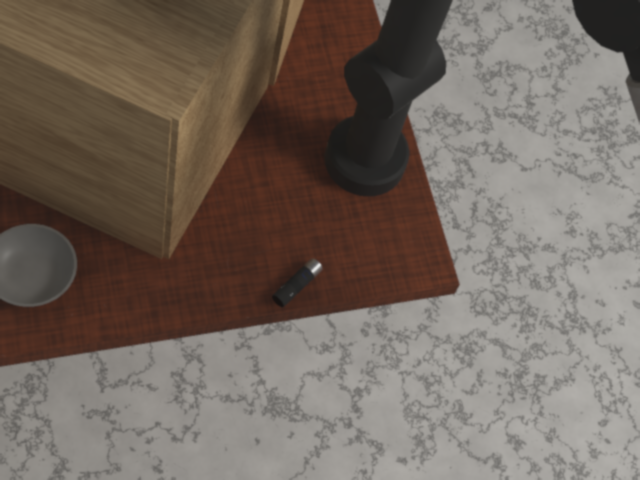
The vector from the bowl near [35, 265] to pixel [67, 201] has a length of 0.08 m.
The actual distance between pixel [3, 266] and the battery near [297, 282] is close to 0.32 m.
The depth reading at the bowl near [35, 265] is 1.37 m.
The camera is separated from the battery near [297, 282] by 1.39 m.
